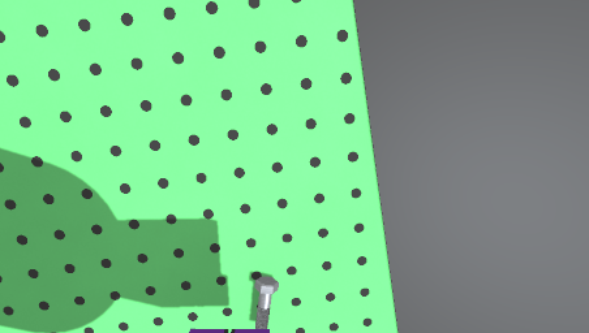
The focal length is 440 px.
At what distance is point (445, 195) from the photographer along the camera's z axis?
165 mm

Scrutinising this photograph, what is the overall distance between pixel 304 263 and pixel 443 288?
0.186ft

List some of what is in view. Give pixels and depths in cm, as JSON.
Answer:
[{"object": "bolt", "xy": [265, 299], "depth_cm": 16.3}]

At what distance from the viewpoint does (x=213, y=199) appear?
0.160m

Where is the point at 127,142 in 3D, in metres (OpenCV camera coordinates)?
(-0.058, -0.008, 0.154)

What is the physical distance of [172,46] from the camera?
148mm

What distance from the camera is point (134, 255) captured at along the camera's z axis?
0.162m

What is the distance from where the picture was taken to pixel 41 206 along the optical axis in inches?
6.15

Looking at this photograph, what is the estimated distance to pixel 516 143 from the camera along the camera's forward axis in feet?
0.534

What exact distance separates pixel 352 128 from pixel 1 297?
14.5 cm

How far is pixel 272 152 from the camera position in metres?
0.158

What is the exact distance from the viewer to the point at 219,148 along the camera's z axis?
6.16 inches

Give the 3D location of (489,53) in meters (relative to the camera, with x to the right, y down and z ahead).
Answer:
(0.066, -0.037, 0.155)
